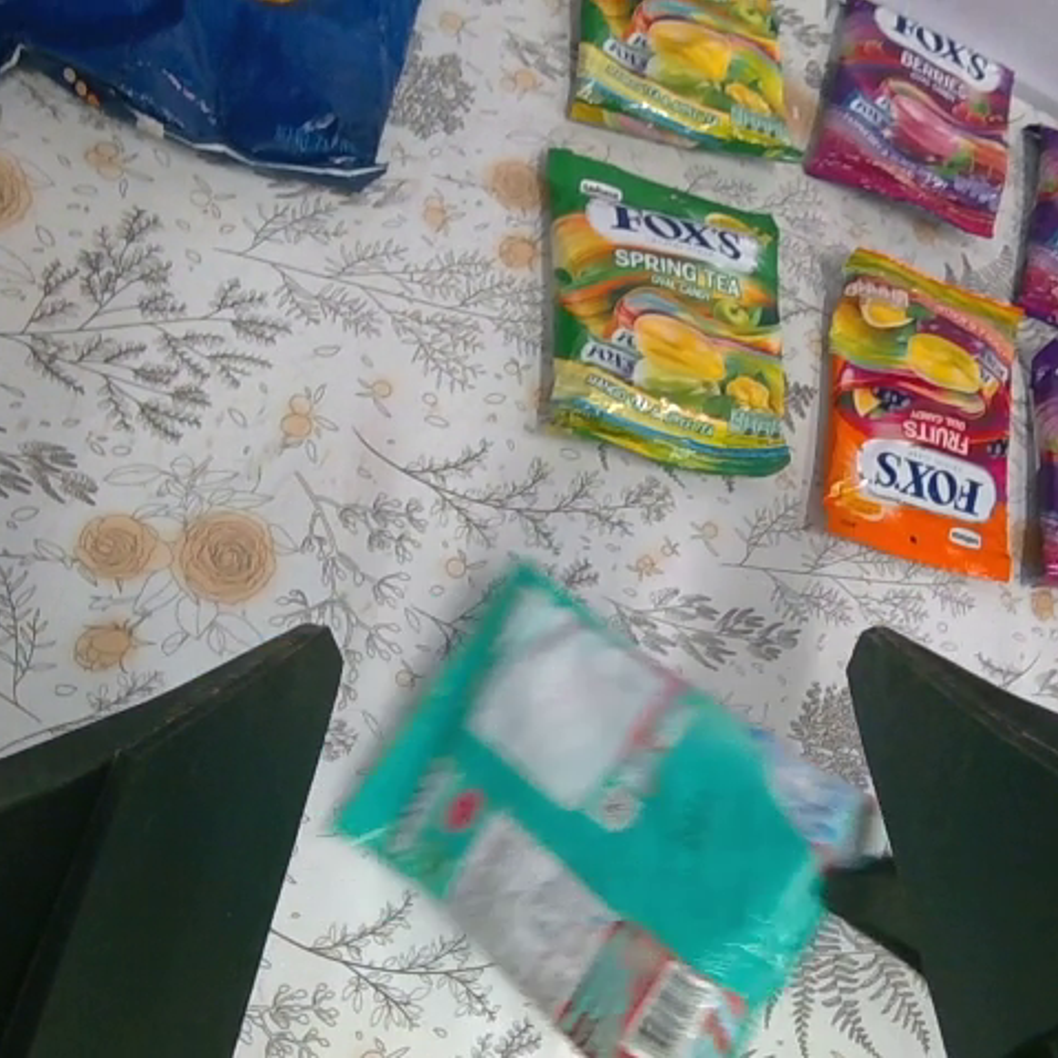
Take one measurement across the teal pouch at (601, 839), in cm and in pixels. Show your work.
True size ≈ 17.2 cm
Edge pixels: (419, 704), (788, 979)
Size in pixels = √((788 − 419)² + (979 − 704)²) = 460 px
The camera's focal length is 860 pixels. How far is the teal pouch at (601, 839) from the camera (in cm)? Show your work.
Distance = focal length × true size / size in pixels = 860 × 17.2 / 460 = 32.2 cm
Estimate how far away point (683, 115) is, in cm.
47.5
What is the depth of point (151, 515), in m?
0.35
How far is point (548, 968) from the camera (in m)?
0.30
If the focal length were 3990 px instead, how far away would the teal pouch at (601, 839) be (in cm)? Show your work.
Distance = focal length × true size / size in pixels = 3990 × 17.2 / 460 = 149.2 cm
